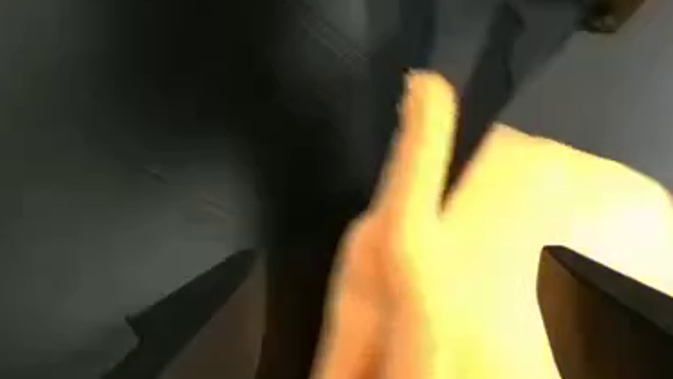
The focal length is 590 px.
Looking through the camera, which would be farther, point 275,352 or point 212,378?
point 275,352

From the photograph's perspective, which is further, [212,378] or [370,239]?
[370,239]

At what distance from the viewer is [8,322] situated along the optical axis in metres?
0.12

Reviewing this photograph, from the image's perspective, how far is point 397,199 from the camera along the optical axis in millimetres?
125

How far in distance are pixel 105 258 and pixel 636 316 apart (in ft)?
0.35

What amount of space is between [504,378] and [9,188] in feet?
0.42

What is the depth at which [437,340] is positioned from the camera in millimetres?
125

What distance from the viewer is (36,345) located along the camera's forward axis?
12.1 centimetres

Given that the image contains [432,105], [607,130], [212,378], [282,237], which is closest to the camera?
[212,378]

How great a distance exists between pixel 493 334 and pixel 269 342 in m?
0.06

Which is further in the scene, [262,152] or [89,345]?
[262,152]

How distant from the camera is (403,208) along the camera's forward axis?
0.12 meters

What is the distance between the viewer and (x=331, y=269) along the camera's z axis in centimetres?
16.1

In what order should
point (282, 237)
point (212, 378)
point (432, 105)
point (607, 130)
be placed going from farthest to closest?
point (607, 130), point (282, 237), point (432, 105), point (212, 378)

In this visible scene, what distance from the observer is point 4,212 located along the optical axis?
12.5cm

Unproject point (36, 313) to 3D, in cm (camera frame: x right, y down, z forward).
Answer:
(-6.2, 2.6, 12.2)

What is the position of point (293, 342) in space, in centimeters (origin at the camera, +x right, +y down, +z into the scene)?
(-1.1, 3.8, 14.9)

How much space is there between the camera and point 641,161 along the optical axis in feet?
0.85

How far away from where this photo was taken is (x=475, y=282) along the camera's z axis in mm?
160

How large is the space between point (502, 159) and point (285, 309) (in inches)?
3.22

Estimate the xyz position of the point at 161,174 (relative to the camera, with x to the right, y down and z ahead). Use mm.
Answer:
(-43, -4, 145)

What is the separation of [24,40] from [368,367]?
110 millimetres

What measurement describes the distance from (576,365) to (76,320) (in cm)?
9.9
